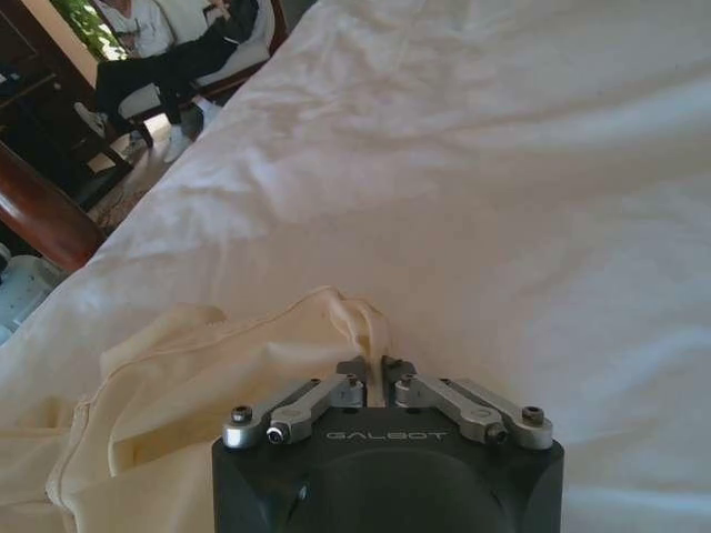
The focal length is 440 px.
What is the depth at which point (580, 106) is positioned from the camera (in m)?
0.360

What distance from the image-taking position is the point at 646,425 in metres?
0.187

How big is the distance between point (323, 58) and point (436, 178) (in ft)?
1.726

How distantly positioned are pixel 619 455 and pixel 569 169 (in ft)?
0.685

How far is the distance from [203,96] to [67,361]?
2.983 m

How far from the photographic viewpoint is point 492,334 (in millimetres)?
249

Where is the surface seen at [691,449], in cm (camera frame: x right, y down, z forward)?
(13.7, 7.2, 17.4)

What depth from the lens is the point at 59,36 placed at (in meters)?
4.177

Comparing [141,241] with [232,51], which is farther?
[232,51]

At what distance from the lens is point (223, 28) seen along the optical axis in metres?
2.759

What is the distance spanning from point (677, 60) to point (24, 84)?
3504 millimetres

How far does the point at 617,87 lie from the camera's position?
353 mm

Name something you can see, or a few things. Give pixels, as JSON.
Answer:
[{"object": "clothes", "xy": [223, 379]}]

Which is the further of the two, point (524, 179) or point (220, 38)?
point (220, 38)

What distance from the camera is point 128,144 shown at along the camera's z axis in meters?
3.774

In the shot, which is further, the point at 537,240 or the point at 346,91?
the point at 346,91

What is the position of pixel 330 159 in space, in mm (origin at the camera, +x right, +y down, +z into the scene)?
(-22, -121, 475)

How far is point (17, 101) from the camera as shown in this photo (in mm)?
2711
